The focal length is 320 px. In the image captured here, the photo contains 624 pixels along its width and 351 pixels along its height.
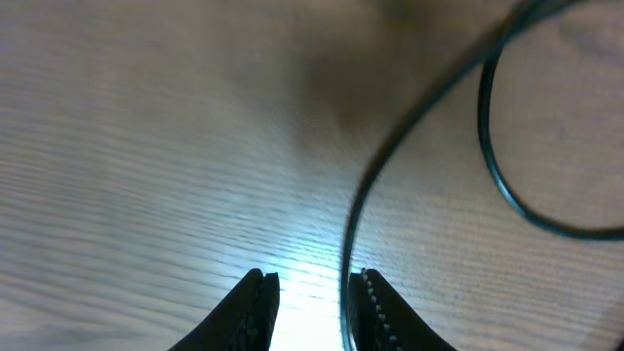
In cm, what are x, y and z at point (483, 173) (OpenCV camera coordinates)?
(8.2, -0.1, 15.3)

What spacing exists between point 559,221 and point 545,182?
0.022 m

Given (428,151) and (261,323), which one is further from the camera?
(428,151)

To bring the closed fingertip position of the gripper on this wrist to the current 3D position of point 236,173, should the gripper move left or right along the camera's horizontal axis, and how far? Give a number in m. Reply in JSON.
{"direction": "left", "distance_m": 0.038}

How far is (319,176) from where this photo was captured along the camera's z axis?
15.7 cm

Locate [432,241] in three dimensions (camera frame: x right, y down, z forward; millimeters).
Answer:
(60, 33, 160)

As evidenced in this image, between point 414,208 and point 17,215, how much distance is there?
20.8 cm

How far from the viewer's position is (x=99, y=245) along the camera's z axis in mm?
168

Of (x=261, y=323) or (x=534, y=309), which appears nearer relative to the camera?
(x=261, y=323)

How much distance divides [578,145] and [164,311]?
228mm

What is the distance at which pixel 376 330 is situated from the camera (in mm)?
75

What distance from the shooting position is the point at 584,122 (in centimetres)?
14.7

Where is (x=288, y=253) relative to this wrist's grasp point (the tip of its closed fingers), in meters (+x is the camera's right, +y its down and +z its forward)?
(-0.013, 0.007, 0.069)

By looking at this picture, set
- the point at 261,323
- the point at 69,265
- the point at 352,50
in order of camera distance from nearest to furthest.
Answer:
the point at 261,323
the point at 352,50
the point at 69,265

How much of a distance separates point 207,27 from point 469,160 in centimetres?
13.9

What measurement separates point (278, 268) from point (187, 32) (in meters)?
0.124

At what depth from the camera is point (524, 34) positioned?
0.142 m

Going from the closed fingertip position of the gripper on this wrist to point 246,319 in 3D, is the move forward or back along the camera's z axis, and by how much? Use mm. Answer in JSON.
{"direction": "back", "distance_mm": 24}

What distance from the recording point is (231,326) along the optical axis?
62mm

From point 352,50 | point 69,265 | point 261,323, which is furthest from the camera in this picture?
point 69,265

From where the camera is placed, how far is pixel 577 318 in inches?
6.46

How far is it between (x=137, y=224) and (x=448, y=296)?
167mm

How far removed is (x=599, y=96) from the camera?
0.145 meters

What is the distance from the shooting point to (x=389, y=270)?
0.164 metres

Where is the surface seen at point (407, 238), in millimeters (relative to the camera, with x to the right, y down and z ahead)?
(47, 32, 160)

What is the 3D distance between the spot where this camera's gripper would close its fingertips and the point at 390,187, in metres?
0.077
